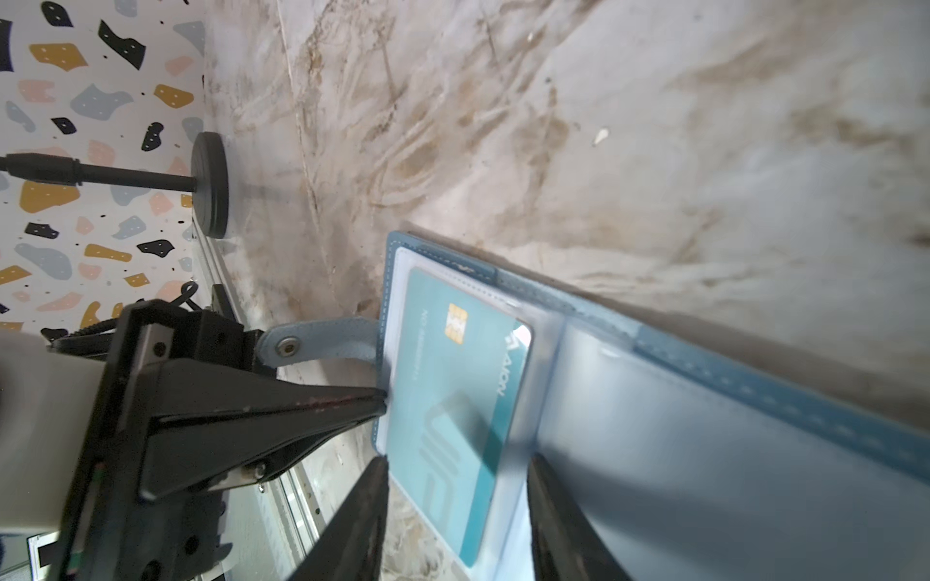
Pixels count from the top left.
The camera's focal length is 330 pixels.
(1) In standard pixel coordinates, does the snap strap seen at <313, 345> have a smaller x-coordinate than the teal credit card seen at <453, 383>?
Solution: yes
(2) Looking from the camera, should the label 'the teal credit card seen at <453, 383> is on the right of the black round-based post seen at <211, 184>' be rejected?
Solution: no
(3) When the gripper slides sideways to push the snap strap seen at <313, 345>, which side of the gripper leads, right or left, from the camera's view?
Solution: left
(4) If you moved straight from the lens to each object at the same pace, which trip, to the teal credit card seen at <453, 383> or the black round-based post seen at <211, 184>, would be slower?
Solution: the black round-based post
